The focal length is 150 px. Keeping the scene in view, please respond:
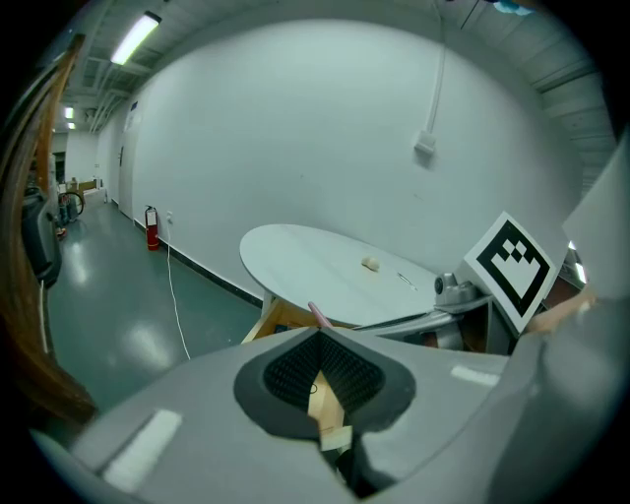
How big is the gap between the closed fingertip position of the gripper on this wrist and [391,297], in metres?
0.28

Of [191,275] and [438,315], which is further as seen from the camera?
[191,275]

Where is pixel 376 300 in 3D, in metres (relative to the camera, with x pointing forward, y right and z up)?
(0.295, 0.127, -0.101)

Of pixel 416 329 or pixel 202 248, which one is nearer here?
pixel 416 329

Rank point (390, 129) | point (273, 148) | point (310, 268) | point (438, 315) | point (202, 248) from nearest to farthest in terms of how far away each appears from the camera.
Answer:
1. point (438, 315)
2. point (310, 268)
3. point (390, 129)
4. point (273, 148)
5. point (202, 248)

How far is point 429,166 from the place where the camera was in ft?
1.81

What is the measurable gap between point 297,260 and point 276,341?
10.90 inches

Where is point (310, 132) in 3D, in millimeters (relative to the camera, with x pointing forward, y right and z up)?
(621, -32, 608)

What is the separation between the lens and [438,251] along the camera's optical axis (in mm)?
670

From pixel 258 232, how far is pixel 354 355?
43.8 cm

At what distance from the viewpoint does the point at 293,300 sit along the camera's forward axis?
0.23m

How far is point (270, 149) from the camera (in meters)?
0.69

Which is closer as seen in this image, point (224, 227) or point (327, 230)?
point (327, 230)

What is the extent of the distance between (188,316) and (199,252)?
535 mm

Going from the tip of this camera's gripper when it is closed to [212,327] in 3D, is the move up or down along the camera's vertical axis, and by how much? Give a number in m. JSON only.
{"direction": "down", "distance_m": 0.433}

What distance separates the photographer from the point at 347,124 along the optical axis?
572mm

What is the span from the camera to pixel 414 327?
0.290ft

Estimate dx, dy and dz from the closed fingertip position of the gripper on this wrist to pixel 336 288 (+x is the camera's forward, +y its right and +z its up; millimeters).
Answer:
(185, 31, -19)

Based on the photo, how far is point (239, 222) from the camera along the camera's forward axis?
2.873 feet

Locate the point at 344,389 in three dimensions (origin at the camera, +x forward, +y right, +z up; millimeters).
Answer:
(75, 18, -88)

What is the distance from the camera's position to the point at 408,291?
380 millimetres

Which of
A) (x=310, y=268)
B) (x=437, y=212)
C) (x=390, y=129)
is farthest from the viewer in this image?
(x=437, y=212)

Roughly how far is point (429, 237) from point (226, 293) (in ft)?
4.72

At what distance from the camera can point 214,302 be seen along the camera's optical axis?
3.144 ft

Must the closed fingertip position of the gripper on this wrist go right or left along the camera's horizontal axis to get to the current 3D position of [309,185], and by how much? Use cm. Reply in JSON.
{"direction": "left", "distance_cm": 4.5}

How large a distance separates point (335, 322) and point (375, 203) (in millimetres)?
633

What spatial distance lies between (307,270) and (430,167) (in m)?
0.76
